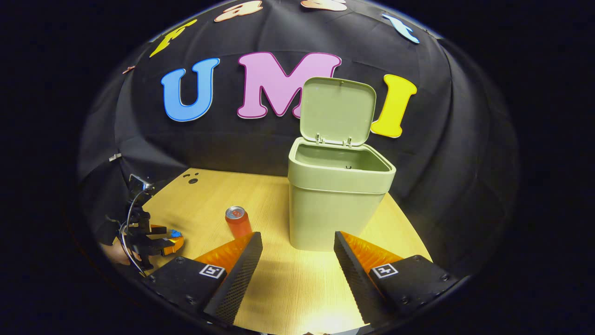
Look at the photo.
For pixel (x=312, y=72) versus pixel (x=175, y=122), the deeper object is pixel (x=175, y=122).
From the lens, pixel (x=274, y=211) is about 51.8 centimeters away.
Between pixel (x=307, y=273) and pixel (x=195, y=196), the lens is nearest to pixel (x=307, y=273).
